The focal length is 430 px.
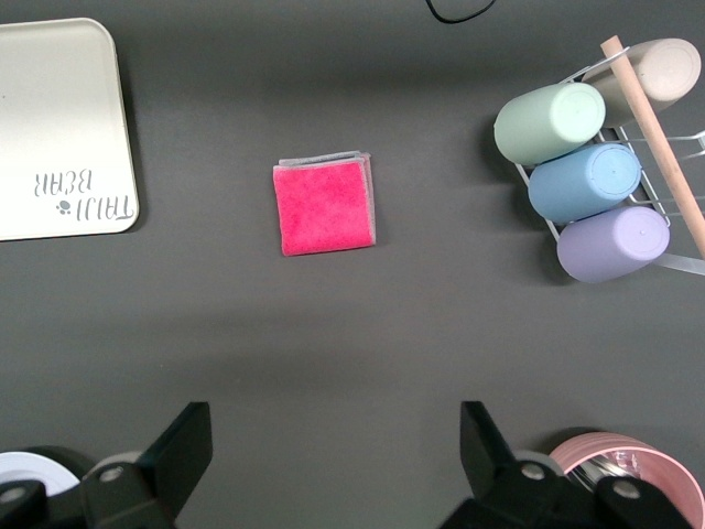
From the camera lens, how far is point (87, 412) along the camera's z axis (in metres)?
0.63

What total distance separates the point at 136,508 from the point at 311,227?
0.47 metres

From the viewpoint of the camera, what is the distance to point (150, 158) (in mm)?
560

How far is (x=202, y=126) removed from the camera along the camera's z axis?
550 millimetres

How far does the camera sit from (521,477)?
10.2 centimetres

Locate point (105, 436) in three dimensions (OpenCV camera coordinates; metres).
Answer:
(-0.376, 0.256, 0.633)

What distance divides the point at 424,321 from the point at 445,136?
243mm

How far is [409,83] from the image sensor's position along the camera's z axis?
20.86 inches

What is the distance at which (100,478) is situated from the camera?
103 mm

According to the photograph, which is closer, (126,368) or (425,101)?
(425,101)

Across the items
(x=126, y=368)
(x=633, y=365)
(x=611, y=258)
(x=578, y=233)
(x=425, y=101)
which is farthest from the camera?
(x=126, y=368)

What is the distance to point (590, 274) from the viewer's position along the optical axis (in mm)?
459

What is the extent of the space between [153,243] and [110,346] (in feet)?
0.55

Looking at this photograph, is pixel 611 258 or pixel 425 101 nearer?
pixel 611 258

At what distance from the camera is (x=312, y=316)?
1.920ft

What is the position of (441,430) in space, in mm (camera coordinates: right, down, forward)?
(121, 233, 603)

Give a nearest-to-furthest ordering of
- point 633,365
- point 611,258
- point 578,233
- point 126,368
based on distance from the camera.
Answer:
point 611,258 < point 578,233 < point 633,365 < point 126,368

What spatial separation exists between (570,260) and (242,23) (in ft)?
1.60

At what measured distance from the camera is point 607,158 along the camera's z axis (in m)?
0.39

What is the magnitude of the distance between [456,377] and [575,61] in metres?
0.43

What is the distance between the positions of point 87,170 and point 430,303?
49.2 cm

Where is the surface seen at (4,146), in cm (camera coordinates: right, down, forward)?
(-47.0, -16.1, 56.6)

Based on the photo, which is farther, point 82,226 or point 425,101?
point 82,226
